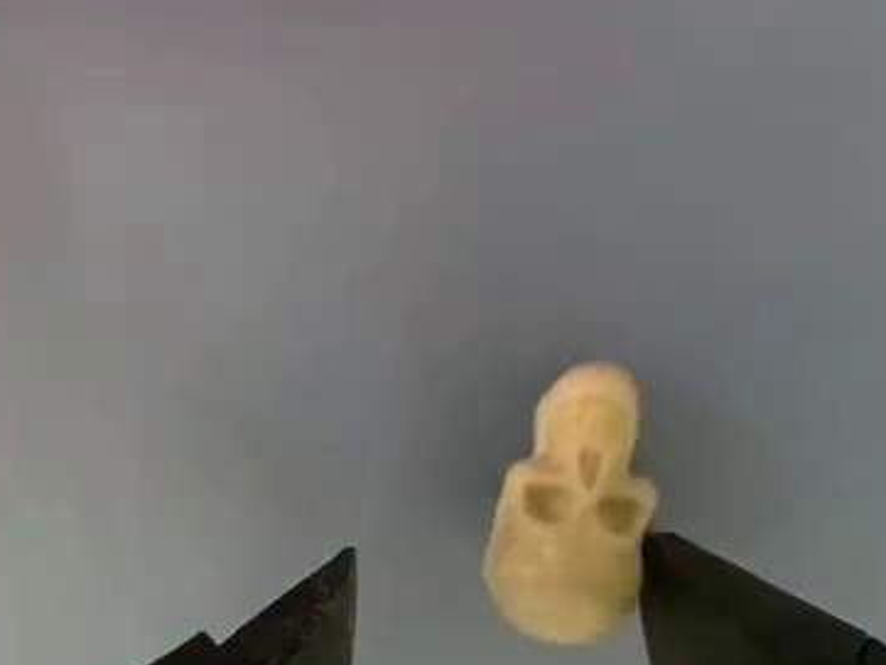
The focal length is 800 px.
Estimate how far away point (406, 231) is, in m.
0.103
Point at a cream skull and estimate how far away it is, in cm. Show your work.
Location: (560, 565)
Edges: (548, 642), (602, 365)
Span in pixels = sqrt((602 - 548)^2 + (642 - 365)^2) = 282 px
Physical span ≈ 3.6 cm
Depth = focal length * physical span / span in pixels = 800 * 3.6 / 282 = 10.2 cm
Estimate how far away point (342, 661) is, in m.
0.094
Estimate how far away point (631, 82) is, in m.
0.093
